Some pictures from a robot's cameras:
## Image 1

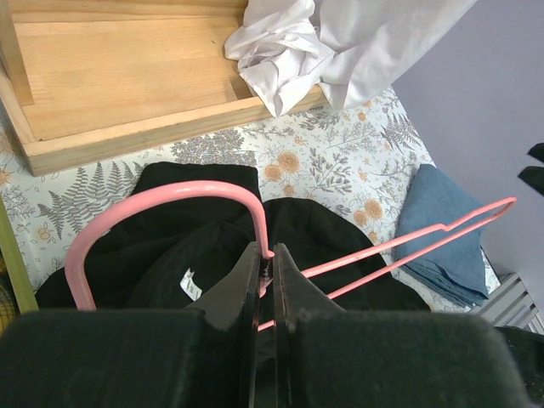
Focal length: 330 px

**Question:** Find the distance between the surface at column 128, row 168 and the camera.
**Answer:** about 43.6 cm

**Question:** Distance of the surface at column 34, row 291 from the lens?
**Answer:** about 34.5 cm

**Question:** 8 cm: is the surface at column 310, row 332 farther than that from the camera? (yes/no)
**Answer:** no

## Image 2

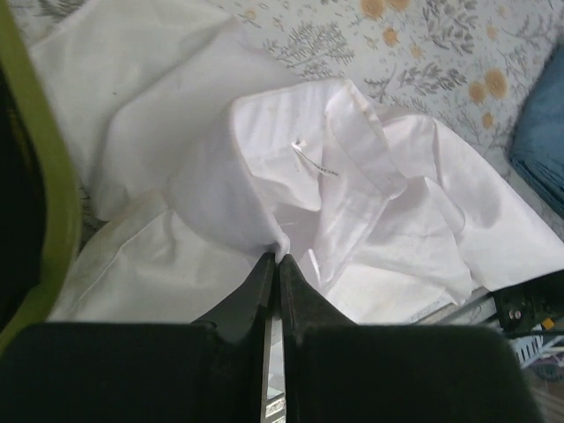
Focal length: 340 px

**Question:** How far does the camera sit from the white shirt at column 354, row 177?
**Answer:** about 25.2 cm

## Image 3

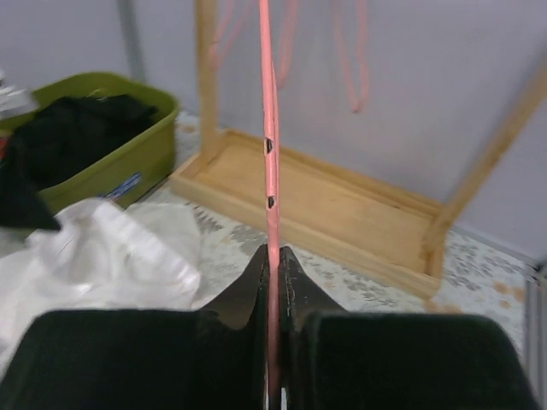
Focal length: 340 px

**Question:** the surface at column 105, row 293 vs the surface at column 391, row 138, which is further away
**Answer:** the surface at column 391, row 138

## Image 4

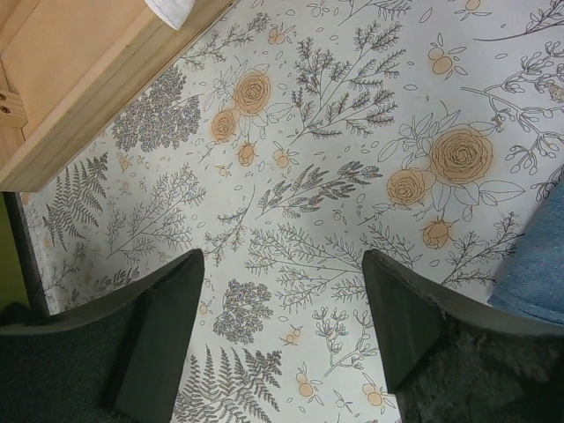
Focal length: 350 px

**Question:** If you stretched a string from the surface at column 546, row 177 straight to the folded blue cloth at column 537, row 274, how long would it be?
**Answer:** about 6.3 cm

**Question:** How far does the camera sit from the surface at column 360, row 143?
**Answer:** about 26.6 cm

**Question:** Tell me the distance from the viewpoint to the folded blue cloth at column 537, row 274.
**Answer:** about 19.5 cm

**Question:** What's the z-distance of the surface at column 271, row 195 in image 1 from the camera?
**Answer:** about 51.9 cm

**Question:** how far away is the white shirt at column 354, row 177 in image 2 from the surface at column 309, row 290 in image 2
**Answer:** about 16.7 cm

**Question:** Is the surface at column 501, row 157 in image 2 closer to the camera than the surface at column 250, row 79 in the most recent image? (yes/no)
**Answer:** no

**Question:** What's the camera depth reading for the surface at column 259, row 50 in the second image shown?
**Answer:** about 30.1 cm

